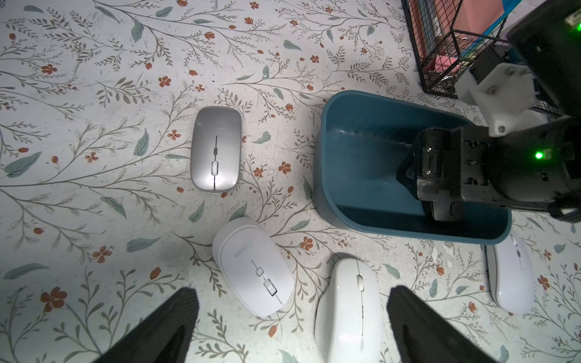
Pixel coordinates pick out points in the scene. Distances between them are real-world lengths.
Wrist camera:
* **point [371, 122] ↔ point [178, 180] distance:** 270 millimetres
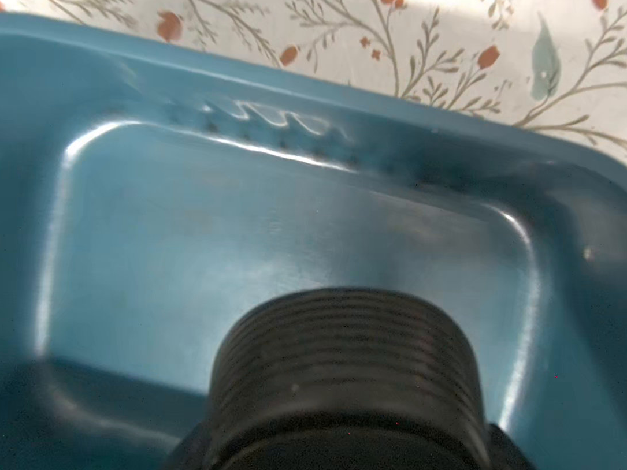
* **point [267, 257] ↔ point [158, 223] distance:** 50 millimetres
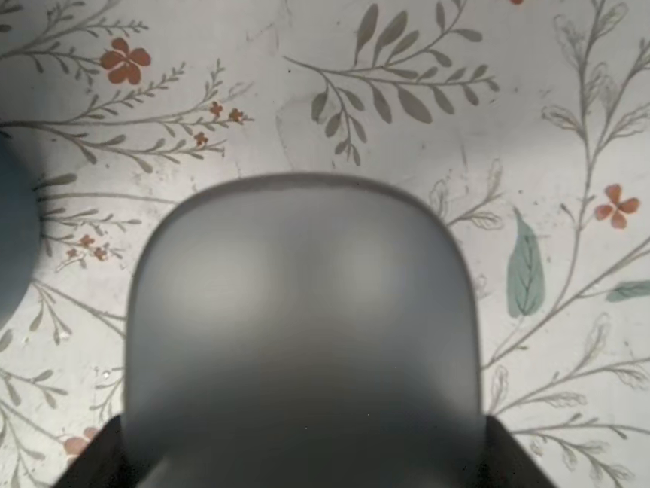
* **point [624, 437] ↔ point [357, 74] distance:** 151 millimetres
